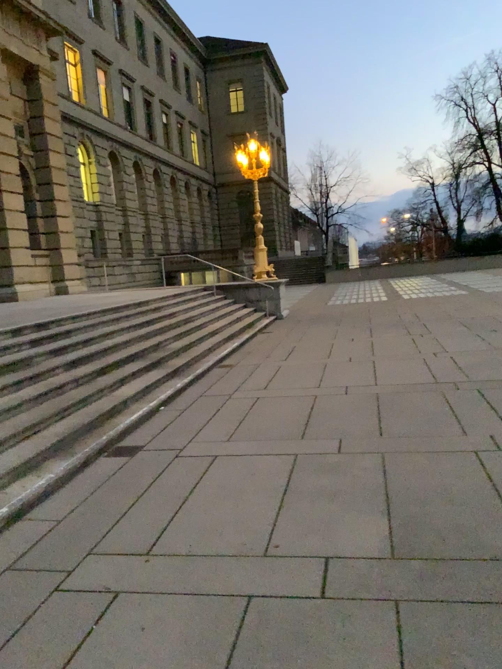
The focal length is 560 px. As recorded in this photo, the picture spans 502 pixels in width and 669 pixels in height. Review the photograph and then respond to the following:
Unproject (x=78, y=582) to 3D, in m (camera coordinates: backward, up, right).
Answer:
(-3.15, -1.45, -0.97)

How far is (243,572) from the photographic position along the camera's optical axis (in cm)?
312

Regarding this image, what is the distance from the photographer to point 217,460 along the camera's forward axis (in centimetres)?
490

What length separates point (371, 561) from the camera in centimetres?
310

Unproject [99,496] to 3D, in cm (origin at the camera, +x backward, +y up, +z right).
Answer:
(-433, -132, -117)

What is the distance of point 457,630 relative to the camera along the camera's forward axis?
8.16 feet

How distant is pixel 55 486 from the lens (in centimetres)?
455

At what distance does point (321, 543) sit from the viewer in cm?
335

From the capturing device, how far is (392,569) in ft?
9.85

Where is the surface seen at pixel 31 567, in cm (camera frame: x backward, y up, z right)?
(-337, -146, -132)

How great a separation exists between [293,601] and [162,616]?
661 millimetres

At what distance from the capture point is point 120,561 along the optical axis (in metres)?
3.34

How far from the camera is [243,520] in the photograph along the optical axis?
12.3 ft

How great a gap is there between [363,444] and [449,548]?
5.85 ft
